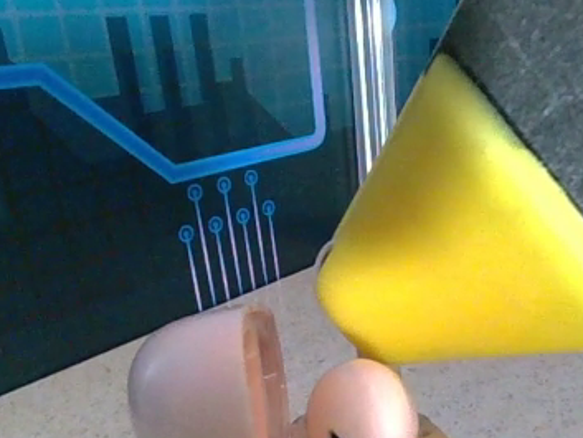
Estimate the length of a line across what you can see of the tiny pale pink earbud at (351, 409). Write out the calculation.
Real size ≈ 1.2 cm
Opposite edges: (306, 409), (417, 409)
Size in pixels = 417 - 306 = 111 px
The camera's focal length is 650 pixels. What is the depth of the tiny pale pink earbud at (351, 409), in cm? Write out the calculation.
Distance from the camera = focal length · real size / size in pixels = 650 · 1.2 / 111 = 7.0 cm
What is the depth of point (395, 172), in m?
0.065
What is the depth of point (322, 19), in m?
0.746
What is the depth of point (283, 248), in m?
0.762
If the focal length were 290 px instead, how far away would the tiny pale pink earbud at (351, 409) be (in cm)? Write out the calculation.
Distance from the camera = focal length · real size / size in pixels = 290 · 1.2 / 111 = 3.1 cm
